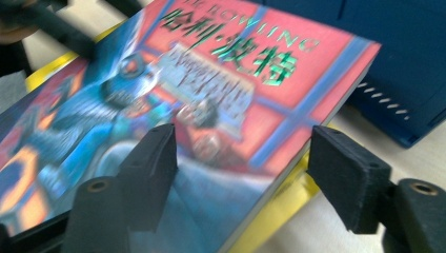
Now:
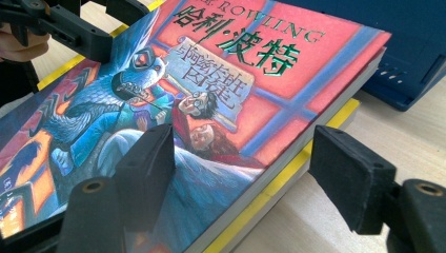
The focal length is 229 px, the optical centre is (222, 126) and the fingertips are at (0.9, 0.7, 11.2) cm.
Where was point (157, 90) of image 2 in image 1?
[151, 99]
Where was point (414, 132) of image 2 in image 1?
[415, 173]
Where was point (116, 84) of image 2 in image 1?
[104, 94]
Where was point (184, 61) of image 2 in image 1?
[177, 68]
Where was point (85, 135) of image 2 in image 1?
[76, 151]
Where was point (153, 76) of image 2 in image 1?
[145, 84]
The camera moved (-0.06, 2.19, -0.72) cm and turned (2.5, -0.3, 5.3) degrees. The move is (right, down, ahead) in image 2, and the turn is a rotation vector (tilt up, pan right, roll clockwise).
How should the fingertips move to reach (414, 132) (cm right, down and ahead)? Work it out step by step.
In image 1: (415, 173)
Lens distortion: small
With the camera's turn undone = (415, 173) rotated by (-2.5, 0.3, -5.3) degrees = (423, 165)
Shift in y = 165 - 132 = 33 px
Pixels from centre = 165 - 126 = 39 px
Depth = (focal length * move down - pixels from centre * move ahead) / shift = (229 * 2.19 - 39 * (-0.72)) / 33 = (501.51 - (-28.08)) / 33 = 529.59 / 33 = 16.0 cm
Right of the camera ~ 13.6 cm
Down from the camera ~ 0.4 cm
Offset = (right, down, depth) - fingertips = (13.6, 0.4, 16.0) - (0.9, 0.7, 11.2) = (12.7, -0.3, 4.8) cm
Between the fingers? no
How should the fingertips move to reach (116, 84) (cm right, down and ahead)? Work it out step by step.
In image 1: (104, 94)
Lens distortion: small
With the camera's turn undone = (104, 94) rotated by (-2.5, 0.3, -5.3) degrees = (104, 115)
Shift in y = 115 - 84 = 31 px
Pixels from centre = 115 - 126 = -11 px
Depth = (focal length * move down - pixels from centre * move ahead) / shift = (229 * 2.19 - (-11) * (-0.72)) / 31 = (501.51 - 7.92) / 31 = 493.59 / 31 = 15.9 cm
Right of the camera = (x - centre x) * depth / focal length = (116 - 222) * 15.9 / 229 = -7.4 cm
Down from the camera = (y - centre y) * depth / focal length = (84 - 126) * 15.9 / 229 = -2.9 cm
Offset = (right, down, depth) - fingertips = (-7.4, -2.9, 15.9) - (0.9, 0.7, 11.2) = (-8.3, -3.6, 4.7) cm
Between the fingers? no
